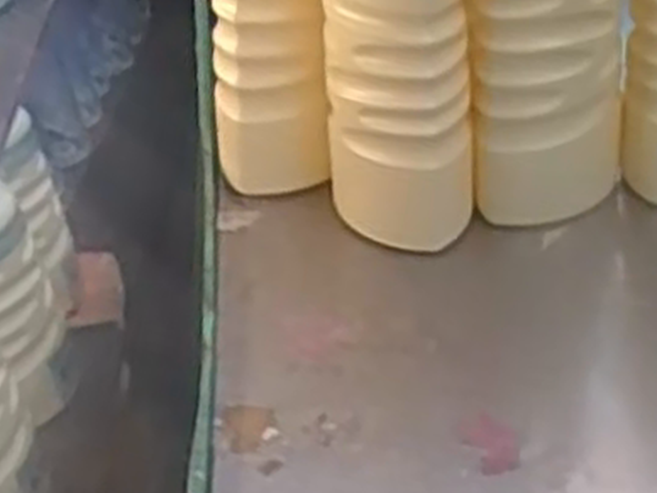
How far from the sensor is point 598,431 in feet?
1.762

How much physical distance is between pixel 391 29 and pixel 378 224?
0.136m

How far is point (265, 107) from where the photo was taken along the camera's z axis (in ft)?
2.218

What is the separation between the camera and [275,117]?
68.7cm

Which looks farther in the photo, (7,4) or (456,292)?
(7,4)

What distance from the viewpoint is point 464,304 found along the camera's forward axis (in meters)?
0.627

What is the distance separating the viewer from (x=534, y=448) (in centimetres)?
52.8

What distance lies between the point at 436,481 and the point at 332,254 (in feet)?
0.578

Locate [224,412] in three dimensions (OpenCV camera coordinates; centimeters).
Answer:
(-4.6, 7.6, 56.7)

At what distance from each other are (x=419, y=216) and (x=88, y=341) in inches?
16.51

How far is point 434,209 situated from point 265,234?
3.83 inches

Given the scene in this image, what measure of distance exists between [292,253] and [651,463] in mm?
236

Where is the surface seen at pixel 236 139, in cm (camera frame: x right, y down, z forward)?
(-5.0, -6.0, 68.5)

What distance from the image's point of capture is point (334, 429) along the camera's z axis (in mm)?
551

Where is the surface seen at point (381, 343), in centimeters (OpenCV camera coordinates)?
(2.8, 4.8, 60.4)

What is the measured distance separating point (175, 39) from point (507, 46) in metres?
1.124

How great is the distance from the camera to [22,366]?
876mm

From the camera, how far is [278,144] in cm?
69.8

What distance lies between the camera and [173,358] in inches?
65.31
